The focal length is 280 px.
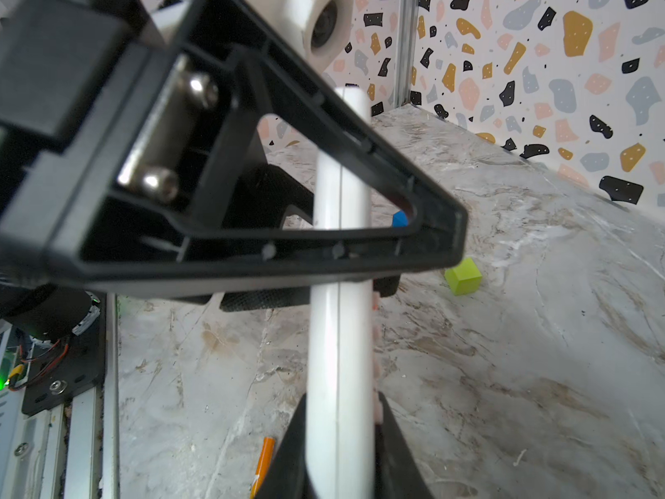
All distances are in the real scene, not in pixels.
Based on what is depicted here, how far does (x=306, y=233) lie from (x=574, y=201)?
0.55 meters

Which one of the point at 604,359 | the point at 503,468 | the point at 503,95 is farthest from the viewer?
the point at 503,95

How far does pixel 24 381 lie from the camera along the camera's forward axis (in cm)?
31.5

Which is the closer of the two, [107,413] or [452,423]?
[452,423]

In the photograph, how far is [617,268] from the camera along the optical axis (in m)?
0.35

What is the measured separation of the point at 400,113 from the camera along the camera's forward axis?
70.6 cm

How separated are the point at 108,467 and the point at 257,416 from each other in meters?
0.14

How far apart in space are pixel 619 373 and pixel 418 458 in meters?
0.22

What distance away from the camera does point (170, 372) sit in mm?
318

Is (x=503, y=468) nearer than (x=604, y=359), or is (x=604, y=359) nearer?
(x=503, y=468)

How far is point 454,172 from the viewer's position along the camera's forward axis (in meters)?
0.52

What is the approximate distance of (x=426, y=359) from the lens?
29.8 cm

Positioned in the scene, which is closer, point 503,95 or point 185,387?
point 185,387

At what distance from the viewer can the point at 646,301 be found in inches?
12.52

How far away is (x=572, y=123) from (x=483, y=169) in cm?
15.3

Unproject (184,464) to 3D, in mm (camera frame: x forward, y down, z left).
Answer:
(260, 181, 133)

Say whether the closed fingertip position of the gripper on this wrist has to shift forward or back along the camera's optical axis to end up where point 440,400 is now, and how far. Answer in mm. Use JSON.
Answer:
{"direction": "forward", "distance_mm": 176}

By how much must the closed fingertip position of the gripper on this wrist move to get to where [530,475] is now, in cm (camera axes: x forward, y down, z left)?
(13.3, 12.6, -16.3)

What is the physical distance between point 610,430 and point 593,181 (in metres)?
0.41

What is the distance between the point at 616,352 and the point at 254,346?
39.0 centimetres

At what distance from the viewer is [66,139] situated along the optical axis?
57 millimetres

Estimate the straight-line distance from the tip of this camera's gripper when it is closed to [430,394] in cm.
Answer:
22.1

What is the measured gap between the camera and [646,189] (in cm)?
41.8

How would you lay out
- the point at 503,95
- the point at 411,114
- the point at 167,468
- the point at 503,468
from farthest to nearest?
the point at 411,114
the point at 503,95
the point at 167,468
the point at 503,468

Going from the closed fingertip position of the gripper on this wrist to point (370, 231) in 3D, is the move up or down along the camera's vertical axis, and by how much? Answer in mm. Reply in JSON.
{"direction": "up", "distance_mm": 54}

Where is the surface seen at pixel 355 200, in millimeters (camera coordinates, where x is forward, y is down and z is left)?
(81, -13, -7)

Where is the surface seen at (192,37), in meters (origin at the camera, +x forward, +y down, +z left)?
(0.064, -0.045, 0.031)
